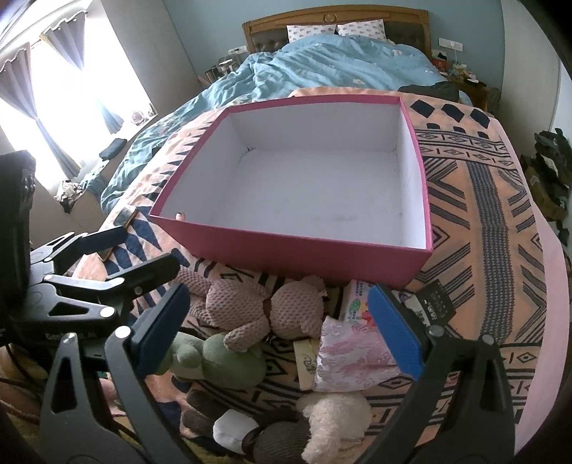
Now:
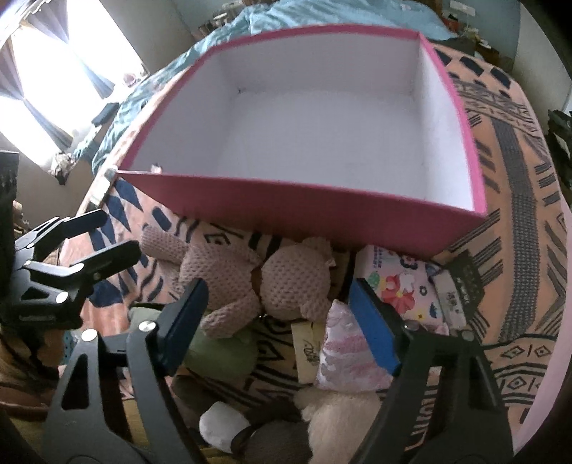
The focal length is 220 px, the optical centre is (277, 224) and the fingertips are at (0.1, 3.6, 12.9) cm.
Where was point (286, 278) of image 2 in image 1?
[290, 304]
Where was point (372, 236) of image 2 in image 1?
[354, 273]
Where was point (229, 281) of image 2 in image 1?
[246, 308]
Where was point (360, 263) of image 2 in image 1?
[347, 294]
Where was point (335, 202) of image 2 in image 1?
[324, 250]
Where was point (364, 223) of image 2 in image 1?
[347, 264]
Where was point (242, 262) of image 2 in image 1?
[255, 295]
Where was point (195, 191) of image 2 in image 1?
[212, 238]
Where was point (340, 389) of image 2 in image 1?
[333, 388]
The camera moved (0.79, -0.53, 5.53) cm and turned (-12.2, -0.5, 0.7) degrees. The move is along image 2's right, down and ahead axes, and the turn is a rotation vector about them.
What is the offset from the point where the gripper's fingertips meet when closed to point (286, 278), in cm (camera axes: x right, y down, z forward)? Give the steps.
Same point in image 1: (290, 304)
Lens distortion: too large to triangulate
Depth by eye ≈ 14.6 cm
Right of the camera = (x - centre x) * depth / focal length = (286 - 277) * 14.6 / 220 = 0.6 cm
Down from the camera = (y - centre y) * depth / focal length = (278 - 224) * 14.6 / 220 = 3.6 cm
From the fingertips = (right, down, depth) - fingertips = (0.6, 3.6, 14.6) - (0.1, 3.6, 12.9) = (0.5, 0.0, 1.7) cm
If I closed now, would that point be between the fingertips? no
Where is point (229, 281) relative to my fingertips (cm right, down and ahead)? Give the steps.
Same point in image 1: (246, 308)
Lens distortion: too large to triangulate
Depth by eye ≈ 15.2 cm
Right of the camera ≈ -3.5 cm
Down from the camera ≈ 4.1 cm
From the fingertips = (right, down, depth) - fingertips = (-3.5, 4.1, 15.2) - (0.1, 3.6, 12.9) = (-3.6, 0.5, 2.3) cm
If I closed now, would that point be between the fingertips? no
